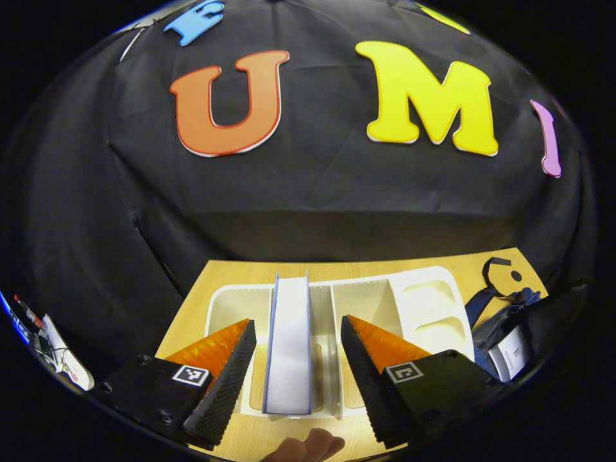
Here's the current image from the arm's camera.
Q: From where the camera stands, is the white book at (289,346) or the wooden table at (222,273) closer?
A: That's the white book.
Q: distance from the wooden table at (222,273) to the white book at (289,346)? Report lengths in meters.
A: It comes to 0.445 metres.
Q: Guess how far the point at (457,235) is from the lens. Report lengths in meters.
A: Roughly 0.445 metres from the viewpoint.
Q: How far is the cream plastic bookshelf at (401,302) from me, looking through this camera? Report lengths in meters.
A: Estimated at 0.222 metres.
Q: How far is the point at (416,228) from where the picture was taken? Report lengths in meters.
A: It's about 0.443 metres away.
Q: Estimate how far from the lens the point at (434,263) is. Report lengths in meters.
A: I'd estimate 0.490 metres.
